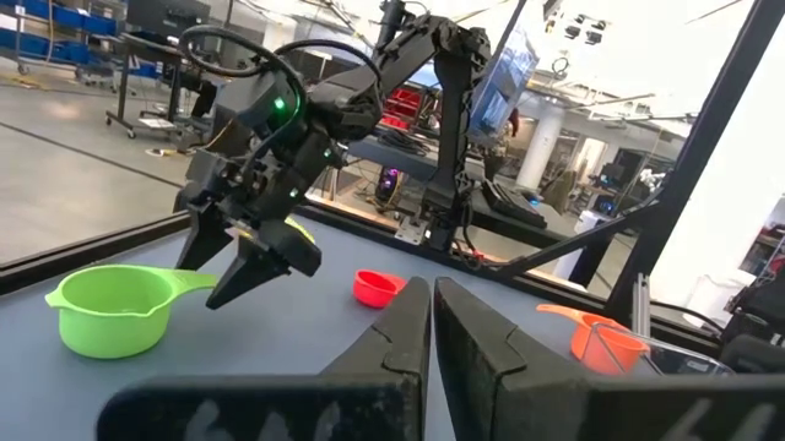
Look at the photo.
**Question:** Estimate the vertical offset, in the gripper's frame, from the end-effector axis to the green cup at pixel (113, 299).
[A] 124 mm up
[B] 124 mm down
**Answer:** [B] 124 mm down

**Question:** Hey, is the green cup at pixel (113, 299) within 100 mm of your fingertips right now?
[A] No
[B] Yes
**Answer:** [A] No

